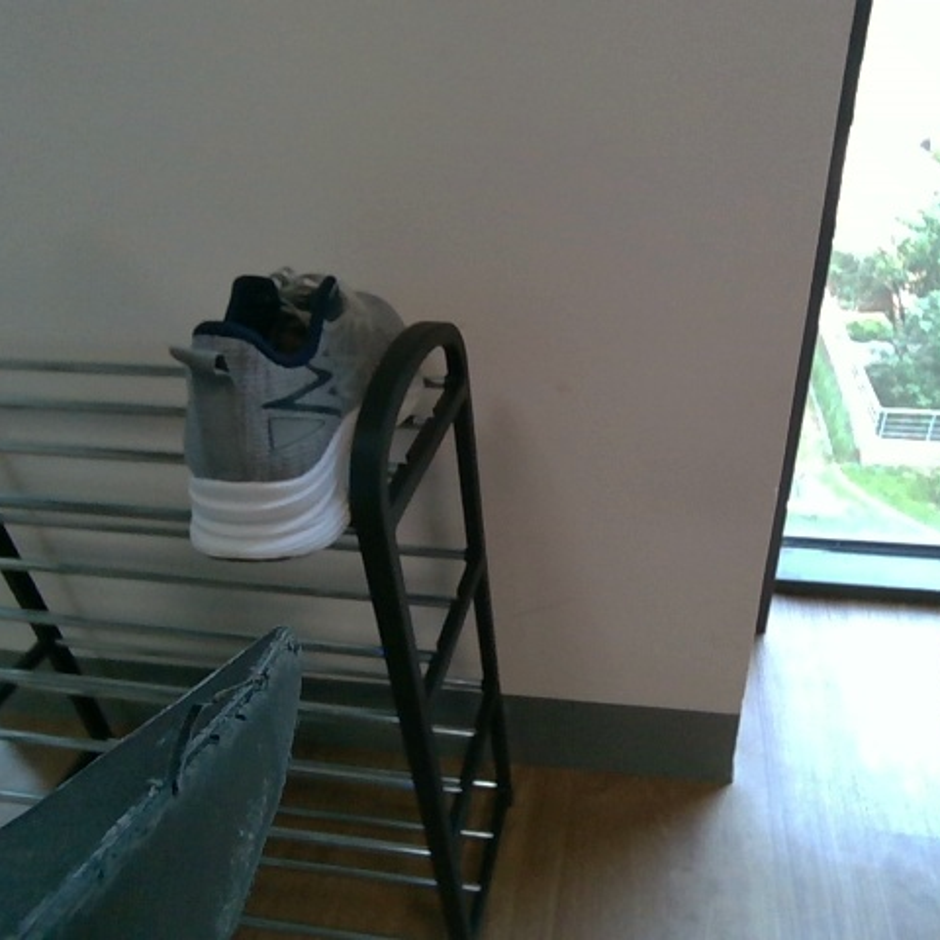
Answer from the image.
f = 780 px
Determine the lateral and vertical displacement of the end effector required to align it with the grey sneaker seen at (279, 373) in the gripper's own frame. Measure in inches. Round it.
6 inches left, 3 inches down
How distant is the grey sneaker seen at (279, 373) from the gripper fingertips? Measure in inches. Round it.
13 inches
